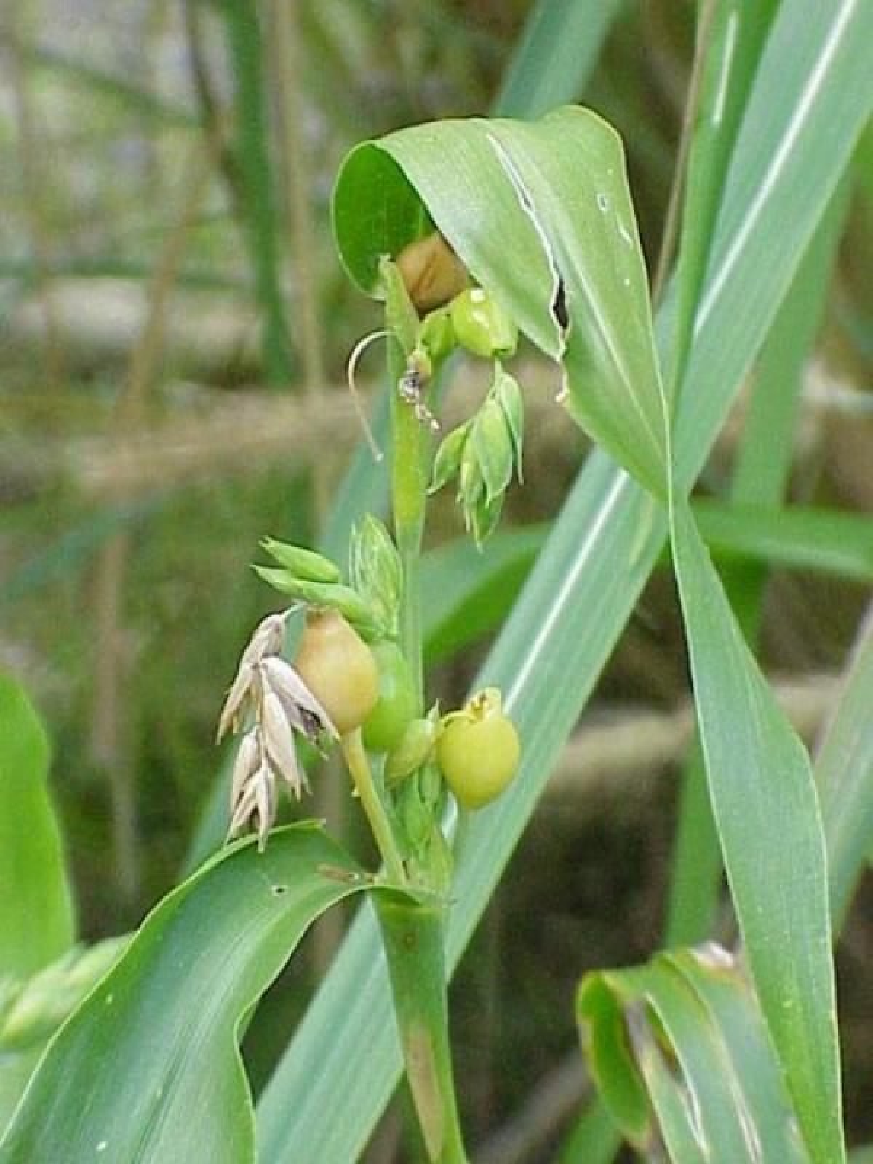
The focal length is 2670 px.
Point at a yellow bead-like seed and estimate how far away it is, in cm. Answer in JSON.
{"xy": [477, 754], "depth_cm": 22.4}
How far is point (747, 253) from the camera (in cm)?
33.0
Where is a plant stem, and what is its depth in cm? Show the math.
Pixel: (409, 514)
Opposite edges: (392, 339), (421, 706)
Span in the image = sqrt((421 - 392)**2 + (706 - 339)**2) = 368 px
Actual span ~ 3.1 cm
Depth = focal length * actual span / span in the image = 2670 * 3.1 / 368 = 22.5 cm
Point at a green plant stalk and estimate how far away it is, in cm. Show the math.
Pixel: (395, 914)
Opposite edges: (395, 344), (429, 1158)
Span in the image = sqrt((429 - 395)**2 + (1158 - 344)**2) = 815 px
Actual span ~ 7.0 cm
Depth = focal length * actual span / span in the image = 2670 * 7.0 / 815 = 22.9 cm
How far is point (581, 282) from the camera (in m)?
0.224
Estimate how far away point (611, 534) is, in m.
0.326
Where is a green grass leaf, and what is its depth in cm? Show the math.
Pixel: (543, 258)
Opposite edges: (409, 130), (665, 476)
Span in the image = sqrt((665 - 409)**2 + (476 - 130)**2) = 430 px
Actual span ~ 3.6 cm
Depth = focal length * actual span / span in the image = 2670 * 3.6 / 430 = 22.4 cm
